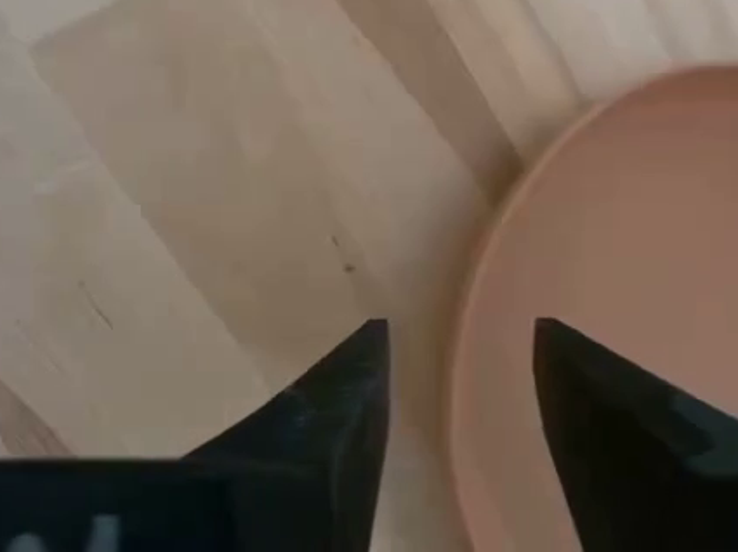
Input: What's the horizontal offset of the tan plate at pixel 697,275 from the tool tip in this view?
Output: Right: 8.4 cm.
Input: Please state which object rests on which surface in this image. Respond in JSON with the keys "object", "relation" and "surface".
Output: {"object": "pinkish-tan round dish", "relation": "on", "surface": "wooden surface"}
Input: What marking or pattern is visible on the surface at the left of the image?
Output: Wood grain with small dark marks
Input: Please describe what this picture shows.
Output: The picture shows a close view of a pinkish-tan round dish, partly out of frame, on a light wooden surface, with two dark gripper fingers in the foreground.
